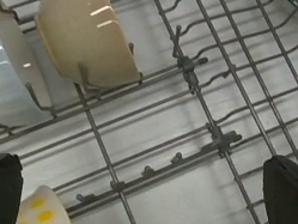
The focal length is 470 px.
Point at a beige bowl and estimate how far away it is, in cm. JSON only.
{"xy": [89, 22], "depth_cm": 37.4}
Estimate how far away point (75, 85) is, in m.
0.459
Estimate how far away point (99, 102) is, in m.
0.455
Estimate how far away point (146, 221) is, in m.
0.458
